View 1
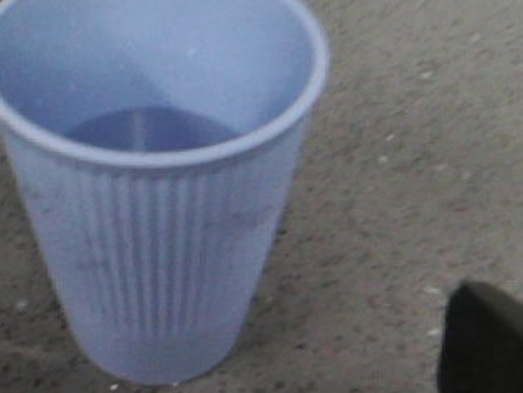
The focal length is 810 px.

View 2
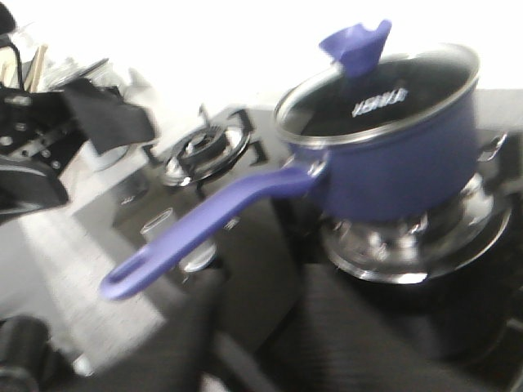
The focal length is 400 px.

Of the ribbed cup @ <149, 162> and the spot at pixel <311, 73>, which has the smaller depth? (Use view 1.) ribbed cup @ <149, 162>
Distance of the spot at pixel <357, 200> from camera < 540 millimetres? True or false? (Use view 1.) True.
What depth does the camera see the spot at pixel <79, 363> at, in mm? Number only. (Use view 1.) 248
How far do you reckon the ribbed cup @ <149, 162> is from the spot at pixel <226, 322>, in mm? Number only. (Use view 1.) 83
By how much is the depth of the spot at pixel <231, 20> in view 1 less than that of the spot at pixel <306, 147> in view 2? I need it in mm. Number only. 71
